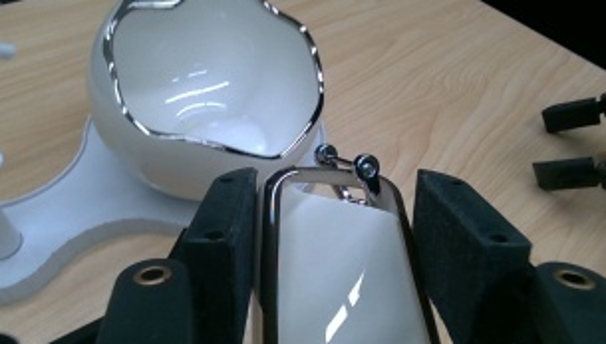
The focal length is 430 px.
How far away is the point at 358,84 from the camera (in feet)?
1.272

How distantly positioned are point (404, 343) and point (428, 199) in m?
0.030

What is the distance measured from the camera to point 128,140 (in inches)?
8.17

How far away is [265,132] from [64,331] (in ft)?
0.508

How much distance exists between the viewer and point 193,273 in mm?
73

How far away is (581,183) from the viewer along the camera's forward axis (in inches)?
12.19

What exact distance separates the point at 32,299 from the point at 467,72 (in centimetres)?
40.0

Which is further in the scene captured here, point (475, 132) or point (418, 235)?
point (475, 132)

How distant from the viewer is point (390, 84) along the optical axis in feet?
1.293

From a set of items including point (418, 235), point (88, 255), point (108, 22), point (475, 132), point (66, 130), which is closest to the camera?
point (418, 235)

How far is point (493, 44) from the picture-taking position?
0.464 meters

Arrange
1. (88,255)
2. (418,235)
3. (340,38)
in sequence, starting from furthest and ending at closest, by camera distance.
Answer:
(340,38)
(88,255)
(418,235)

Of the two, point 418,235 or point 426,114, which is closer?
point 418,235

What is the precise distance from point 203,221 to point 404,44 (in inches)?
15.97

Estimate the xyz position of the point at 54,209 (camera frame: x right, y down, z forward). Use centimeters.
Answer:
(-14.7, 2.2, 25.1)

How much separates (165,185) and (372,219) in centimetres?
15.0

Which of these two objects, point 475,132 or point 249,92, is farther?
point 475,132

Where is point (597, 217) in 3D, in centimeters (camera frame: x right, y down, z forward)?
(22.0, 3.4, 32.4)

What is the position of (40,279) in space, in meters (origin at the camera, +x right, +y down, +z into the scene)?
(-0.143, 0.059, 0.230)

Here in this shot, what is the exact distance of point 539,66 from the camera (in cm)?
45.0

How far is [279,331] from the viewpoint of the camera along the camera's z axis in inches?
3.28

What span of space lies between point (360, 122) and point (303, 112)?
0.335 feet

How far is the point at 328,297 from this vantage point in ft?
0.293
